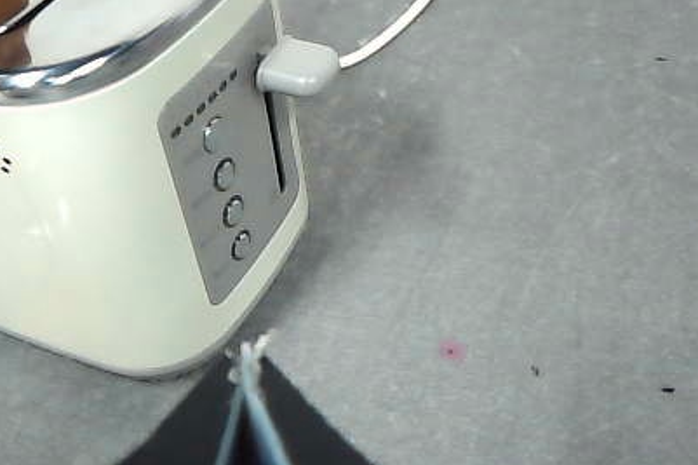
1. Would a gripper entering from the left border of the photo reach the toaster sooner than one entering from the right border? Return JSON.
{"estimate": "yes"}
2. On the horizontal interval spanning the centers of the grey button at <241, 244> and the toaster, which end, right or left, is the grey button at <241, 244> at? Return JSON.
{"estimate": "right"}
